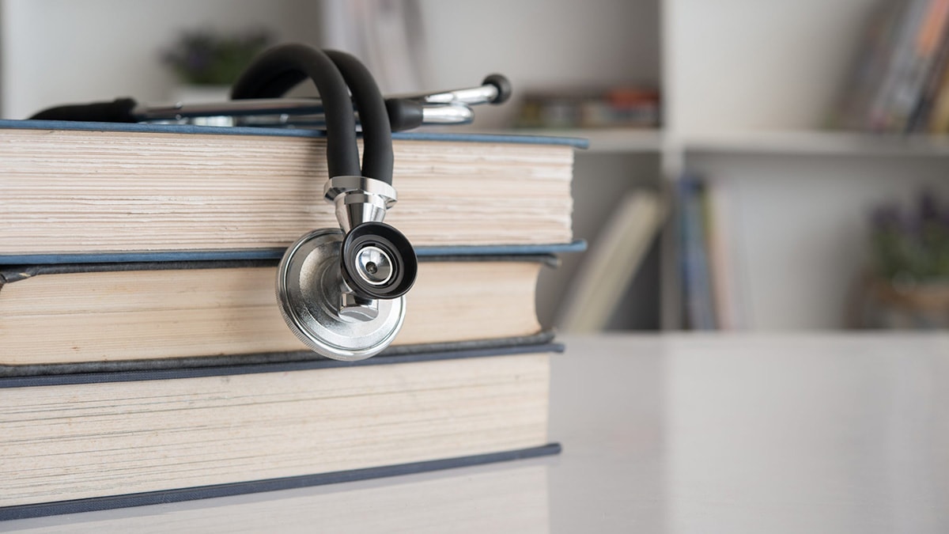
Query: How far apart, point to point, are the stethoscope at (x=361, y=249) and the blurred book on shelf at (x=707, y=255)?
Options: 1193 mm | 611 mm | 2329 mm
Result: 1193 mm
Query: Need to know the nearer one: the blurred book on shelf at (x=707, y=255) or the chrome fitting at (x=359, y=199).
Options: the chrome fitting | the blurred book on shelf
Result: the chrome fitting
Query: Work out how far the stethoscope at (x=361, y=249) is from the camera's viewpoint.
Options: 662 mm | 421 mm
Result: 421 mm
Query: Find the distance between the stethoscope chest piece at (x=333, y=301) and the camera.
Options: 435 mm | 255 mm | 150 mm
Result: 435 mm
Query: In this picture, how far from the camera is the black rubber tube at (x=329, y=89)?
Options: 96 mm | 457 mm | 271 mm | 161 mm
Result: 457 mm
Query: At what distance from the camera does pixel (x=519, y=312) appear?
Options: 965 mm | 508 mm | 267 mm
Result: 508 mm
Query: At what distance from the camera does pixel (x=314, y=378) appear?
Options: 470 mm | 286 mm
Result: 470 mm
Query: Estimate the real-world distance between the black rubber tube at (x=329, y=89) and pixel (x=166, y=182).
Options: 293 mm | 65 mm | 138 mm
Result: 65 mm
